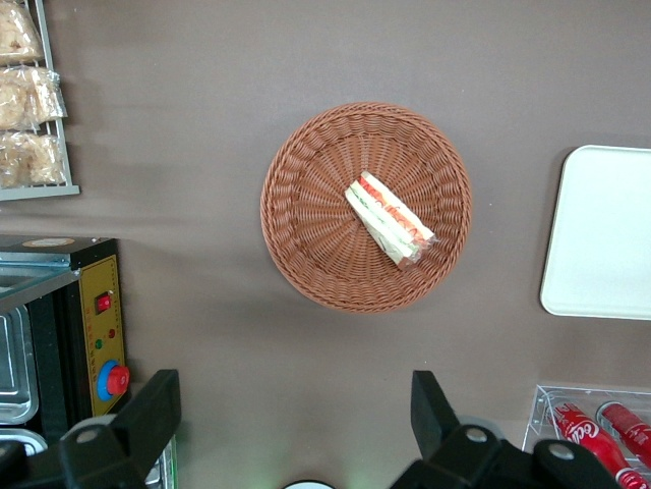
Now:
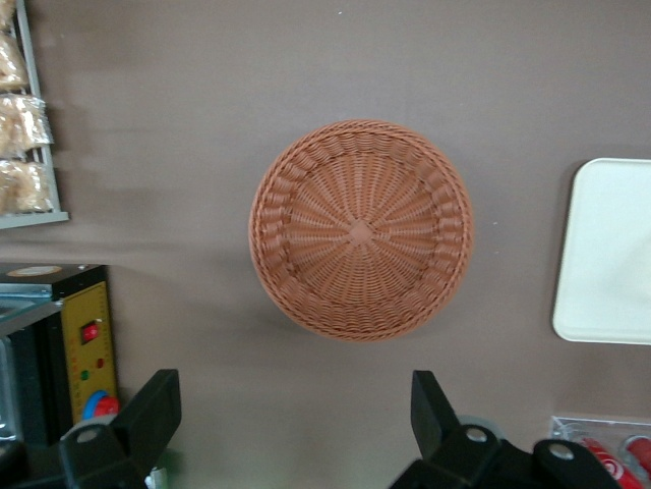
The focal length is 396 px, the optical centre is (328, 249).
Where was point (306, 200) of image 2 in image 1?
[314, 178]
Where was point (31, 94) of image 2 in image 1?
[45, 67]
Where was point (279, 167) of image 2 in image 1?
[291, 145]
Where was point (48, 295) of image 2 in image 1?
[67, 265]
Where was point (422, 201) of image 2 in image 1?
[424, 181]
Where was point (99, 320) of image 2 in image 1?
[111, 292]
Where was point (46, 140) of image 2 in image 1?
[60, 113]
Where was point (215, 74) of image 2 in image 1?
[228, 54]
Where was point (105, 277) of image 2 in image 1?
[116, 250]
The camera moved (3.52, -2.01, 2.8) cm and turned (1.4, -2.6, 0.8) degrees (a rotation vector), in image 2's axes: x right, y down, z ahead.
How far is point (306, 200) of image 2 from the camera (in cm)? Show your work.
In image 1: (314, 178)
Lens distortion: small
Corrected for the turn = (314, 178) rotated by (-1.4, 2.6, -0.8) degrees = (331, 188)
Disparity in x = 331 - 306 = 25 px
Pixels from centre = 331 - 328 = 3 px
Depth = (focal length × move right - pixels from centre × move ahead) / disparity = (396 × 3.52 - 3 × 2.8) / 25 = (1393.92 - 8.4) / 25 = 1385.52 / 25 = 55.4 cm
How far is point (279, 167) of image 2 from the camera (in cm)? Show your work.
In image 1: (291, 145)
Lens distortion: small
Corrected for the turn = (291, 145) rotated by (-1.4, 2.6, -0.8) degrees = (308, 156)
Disparity in x = 308 - 279 = 29 px
Pixels from centre = 308 - 328 = -20 px
Depth = (focal length × move right - pixels from centre × move ahead) / disparity = (396 × 3.52 - (-20) × 2.8) / 29 = (1393.92 - (-56)) / 29 = 1449.92 / 29 = 50.0 cm
